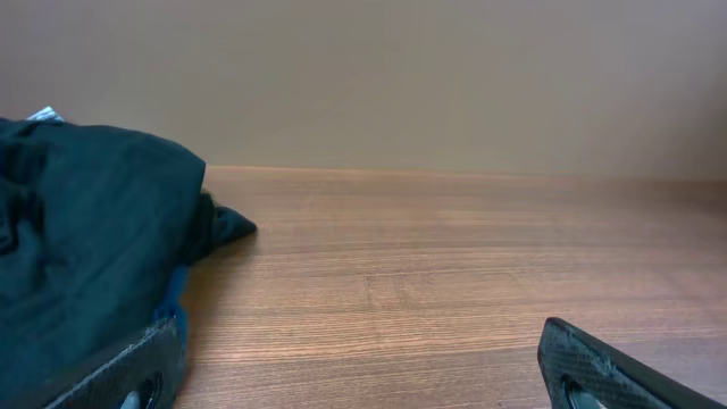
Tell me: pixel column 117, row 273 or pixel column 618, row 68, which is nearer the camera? Pixel column 117, row 273
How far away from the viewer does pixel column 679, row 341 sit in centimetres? 35.3 cm
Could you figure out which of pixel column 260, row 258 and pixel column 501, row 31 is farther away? Pixel column 501, row 31
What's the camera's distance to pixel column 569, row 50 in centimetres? 57.7 cm
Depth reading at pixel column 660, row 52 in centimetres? 59.8 cm
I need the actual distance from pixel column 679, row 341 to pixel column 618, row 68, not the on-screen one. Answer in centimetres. 45.2 cm
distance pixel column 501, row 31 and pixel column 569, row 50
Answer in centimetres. 12.4 cm
